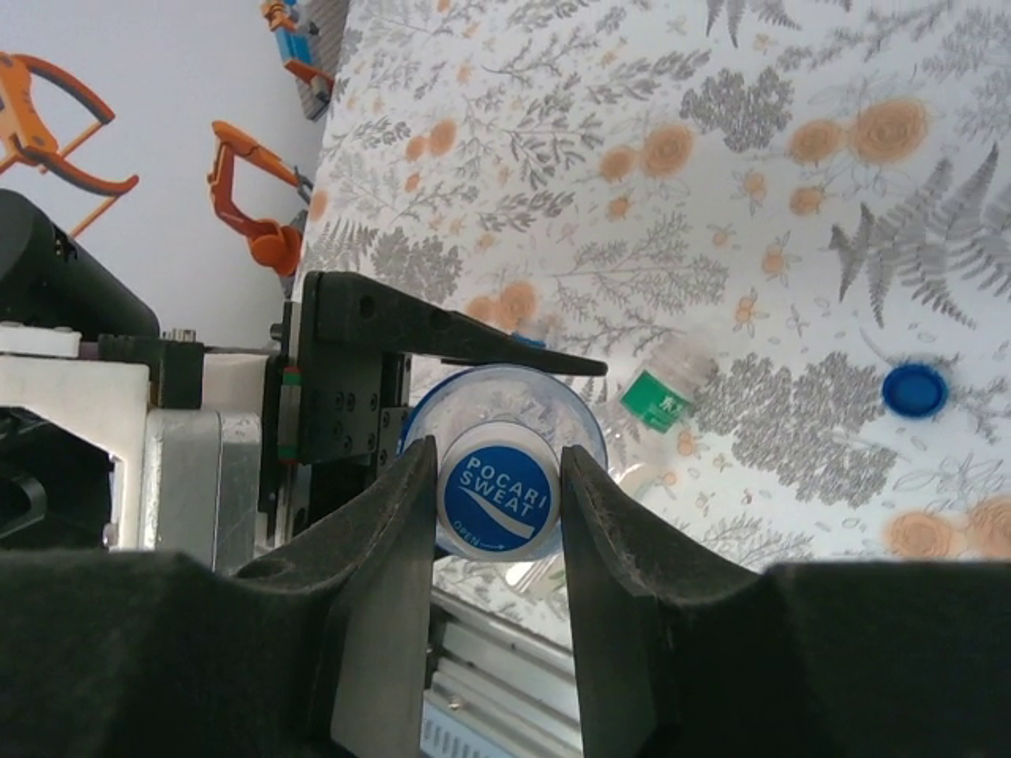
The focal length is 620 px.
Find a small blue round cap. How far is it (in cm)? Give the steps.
Location: (915, 390)
Edges: (915, 362), (915, 419)
Span in pixels = 419 - 362 = 57 px
Actual span ~ 3.1 cm
Depth = focal length * actual span / span in pixels = 620 * 3.1 / 57 = 33.7 cm
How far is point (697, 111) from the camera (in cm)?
45.5
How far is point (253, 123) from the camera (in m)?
0.787
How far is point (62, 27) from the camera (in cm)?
62.7
